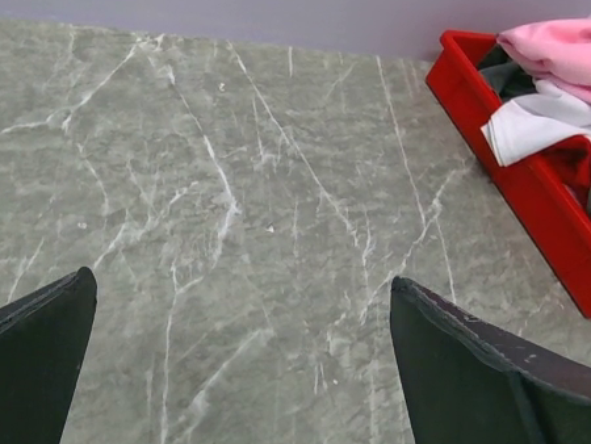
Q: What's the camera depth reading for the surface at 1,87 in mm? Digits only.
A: 478
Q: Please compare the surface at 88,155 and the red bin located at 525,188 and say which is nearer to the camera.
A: surface at 88,155
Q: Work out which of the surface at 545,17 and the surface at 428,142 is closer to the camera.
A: surface at 428,142
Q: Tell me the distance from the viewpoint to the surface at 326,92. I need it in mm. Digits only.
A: 676
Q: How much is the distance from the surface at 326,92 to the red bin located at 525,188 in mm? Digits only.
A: 277
